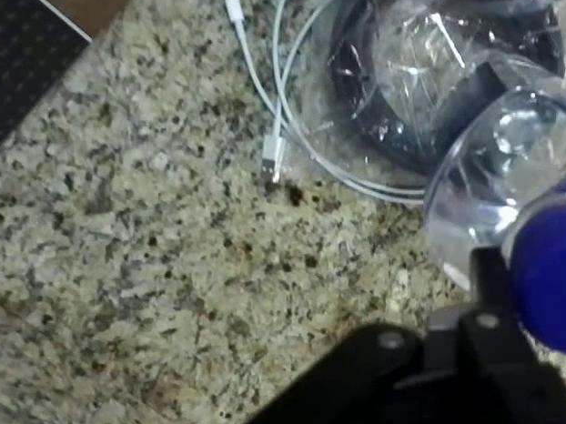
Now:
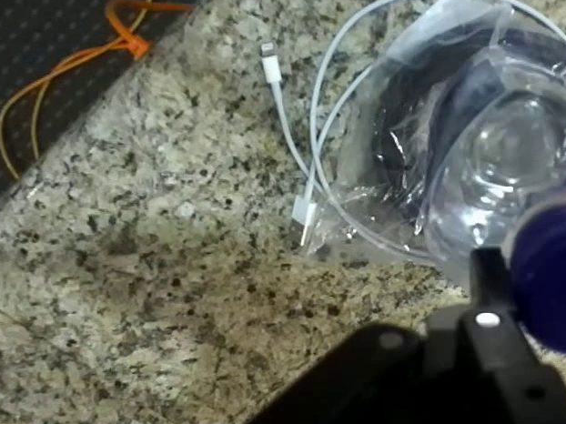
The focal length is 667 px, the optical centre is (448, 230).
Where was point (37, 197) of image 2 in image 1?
[15, 157]
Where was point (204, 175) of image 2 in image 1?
[176, 122]
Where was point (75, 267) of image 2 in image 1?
[51, 232]
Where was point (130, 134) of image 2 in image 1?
[105, 85]
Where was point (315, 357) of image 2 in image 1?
[296, 320]
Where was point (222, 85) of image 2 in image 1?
[189, 31]
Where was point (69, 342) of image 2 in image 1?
[45, 319]
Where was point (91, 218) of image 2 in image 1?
[67, 176]
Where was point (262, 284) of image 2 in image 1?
[238, 237]
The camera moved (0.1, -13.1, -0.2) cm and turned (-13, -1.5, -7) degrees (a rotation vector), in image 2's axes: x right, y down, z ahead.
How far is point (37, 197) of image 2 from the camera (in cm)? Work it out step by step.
Same point in image 1: (15, 157)
Lens distortion: small
With the camera's turn undone = (15, 157) rotated by (13, 1.5, 7) degrees = (36, -55)
Disparity in y = -55 - 197 = -252 px
Pixels from centre = -55 - 230 = -285 px
Depth = (focal length * move down - pixels from centre * move ahead) / disparity = (667 * (-13.1) - (-285) * (-0.2)) / (-252) = (-8737.7 - 57) / (-252) = -8794.7 / (-252) = 34.9 cm
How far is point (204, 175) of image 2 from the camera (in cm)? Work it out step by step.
Same point in image 1: (176, 122)
Lens distortion: small
With the camera's turn undone = (176, 122) rotated by (13, 1.5, 7) degrees = (203, -74)
Disparity in y = -74 - 175 = -249 px
Pixels from centre = -74 - 230 = -304 px
Depth = (focal length * move down - pixels from centre * move ahead) / disparity = (667 * (-13.1) - (-304) * (-0.2)) / (-249) = (-8737.7 - 60.8) / (-249) = -8798.5 / (-249) = 35.3 cm
